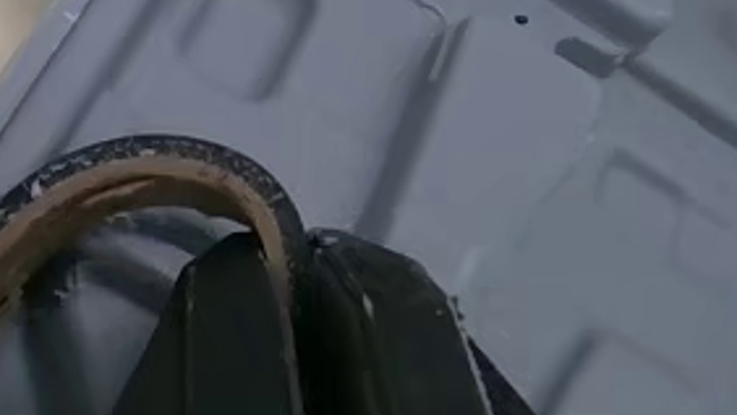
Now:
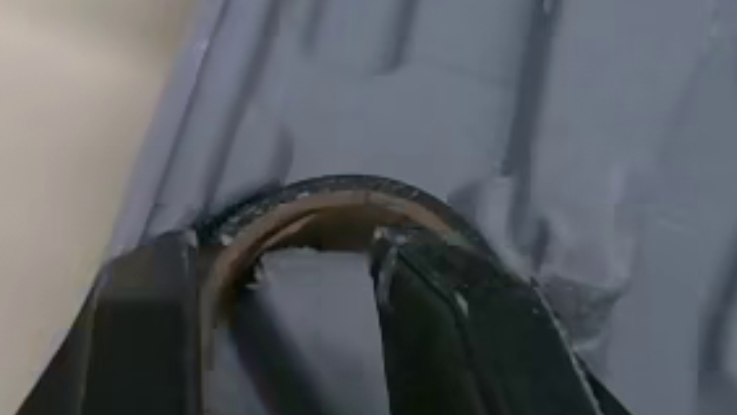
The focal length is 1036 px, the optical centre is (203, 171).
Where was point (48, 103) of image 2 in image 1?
out of view
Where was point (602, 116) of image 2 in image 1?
[465, 199]
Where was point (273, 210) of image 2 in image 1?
moved
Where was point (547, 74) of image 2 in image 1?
[420, 143]
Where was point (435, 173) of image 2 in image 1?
hidden
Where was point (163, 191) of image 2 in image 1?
out of view
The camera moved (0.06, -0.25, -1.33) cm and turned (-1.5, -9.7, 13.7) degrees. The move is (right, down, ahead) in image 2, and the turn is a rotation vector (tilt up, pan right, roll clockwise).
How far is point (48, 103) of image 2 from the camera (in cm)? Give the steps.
Same point in image 1: out of view, so can't triangulate
Depth: about 14.0 cm
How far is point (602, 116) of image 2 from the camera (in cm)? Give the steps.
Same point in image 1: (465, 199)
Lens distortion: small
Without the rotation = (465, 199) rotated by (1.5, 9.7, -13.7) degrees = (656, 85)
Parallax in x = 656 - 602 = 54 px
Pixels from centre = 656 - 203 = 453 px
Depth = (focal length * move right - pixels from centre * move ahead) / parallax = (1036 * 0.06 - 453 * (-1.33)) / 54 = (62.16 - (-602.49)) / 54 = 664.65 / 54 = 12.3 cm
